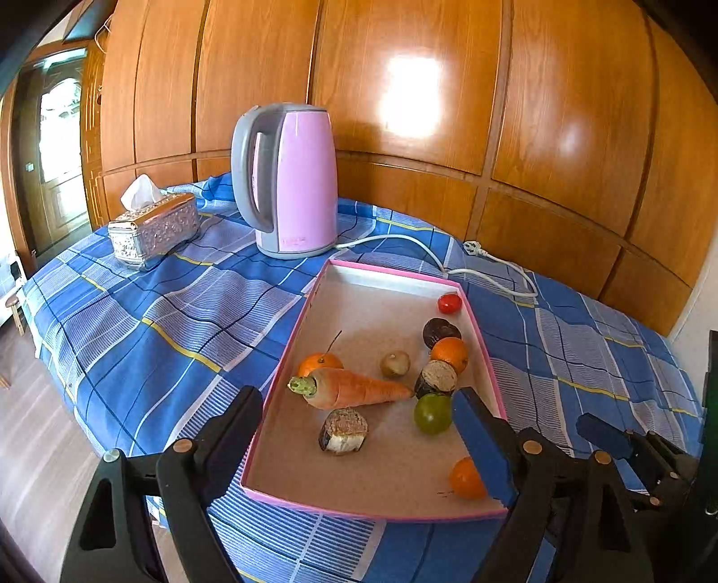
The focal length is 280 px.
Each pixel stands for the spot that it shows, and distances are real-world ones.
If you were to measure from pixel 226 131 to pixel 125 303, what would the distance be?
50.7 centimetres

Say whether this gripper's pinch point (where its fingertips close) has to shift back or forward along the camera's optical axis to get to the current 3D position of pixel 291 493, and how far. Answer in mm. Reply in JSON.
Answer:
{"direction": "forward", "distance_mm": 23}

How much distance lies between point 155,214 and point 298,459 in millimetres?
451

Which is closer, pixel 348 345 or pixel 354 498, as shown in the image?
pixel 354 498

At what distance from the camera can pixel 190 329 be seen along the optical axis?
0.886 ft

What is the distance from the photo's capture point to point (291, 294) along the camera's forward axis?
343 mm

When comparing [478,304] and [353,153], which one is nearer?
[478,304]

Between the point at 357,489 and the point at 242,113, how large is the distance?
74.6 cm

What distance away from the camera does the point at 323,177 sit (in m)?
0.372

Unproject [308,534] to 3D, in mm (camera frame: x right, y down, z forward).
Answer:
(-31, 146, 136)

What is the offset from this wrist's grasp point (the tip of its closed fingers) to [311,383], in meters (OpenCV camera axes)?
(-0.029, 0.011, 0.042)

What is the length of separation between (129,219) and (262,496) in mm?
472

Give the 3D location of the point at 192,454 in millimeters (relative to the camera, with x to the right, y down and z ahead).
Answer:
(-49, 42, 64)

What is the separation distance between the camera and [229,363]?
0.782 feet

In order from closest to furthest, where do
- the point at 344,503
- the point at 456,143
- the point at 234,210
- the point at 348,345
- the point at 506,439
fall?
1. the point at 506,439
2. the point at 344,503
3. the point at 348,345
4. the point at 456,143
5. the point at 234,210

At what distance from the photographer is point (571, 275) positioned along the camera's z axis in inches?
19.03

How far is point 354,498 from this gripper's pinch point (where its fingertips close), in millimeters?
96

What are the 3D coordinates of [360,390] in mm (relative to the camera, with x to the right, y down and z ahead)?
(3, 55, 190)

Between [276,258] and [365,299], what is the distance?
168mm

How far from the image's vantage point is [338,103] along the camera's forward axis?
0.449 meters

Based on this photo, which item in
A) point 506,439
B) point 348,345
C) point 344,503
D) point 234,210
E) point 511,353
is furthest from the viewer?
point 234,210

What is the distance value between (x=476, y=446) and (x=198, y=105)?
2.874 feet

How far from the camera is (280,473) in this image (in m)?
0.164

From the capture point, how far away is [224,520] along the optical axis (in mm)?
134

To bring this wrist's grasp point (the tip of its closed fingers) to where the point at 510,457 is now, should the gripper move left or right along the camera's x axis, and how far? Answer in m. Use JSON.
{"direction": "right", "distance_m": 0.046}

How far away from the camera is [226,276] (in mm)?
365

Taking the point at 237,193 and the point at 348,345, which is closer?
the point at 348,345
